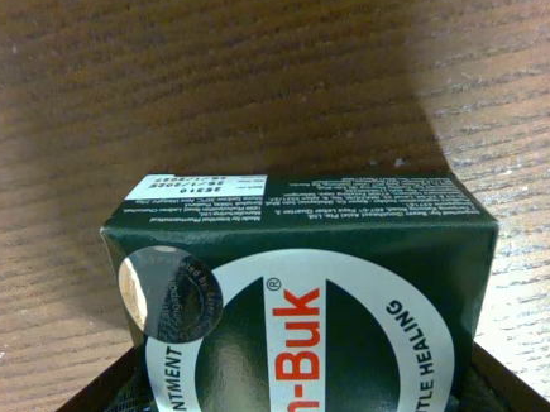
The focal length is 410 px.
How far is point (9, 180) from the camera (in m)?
0.085
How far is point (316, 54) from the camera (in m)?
0.074
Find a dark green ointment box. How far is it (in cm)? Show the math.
Location: (302, 281)
Opposite edges: (125, 305), (481, 305)
Apparent size = 481 - 125 = 356 px
True size ≈ 5.7 cm
Depth = focal length * true size / apparent size = 410 * 5.7 / 356 = 6.6 cm
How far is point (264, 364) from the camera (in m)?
0.069
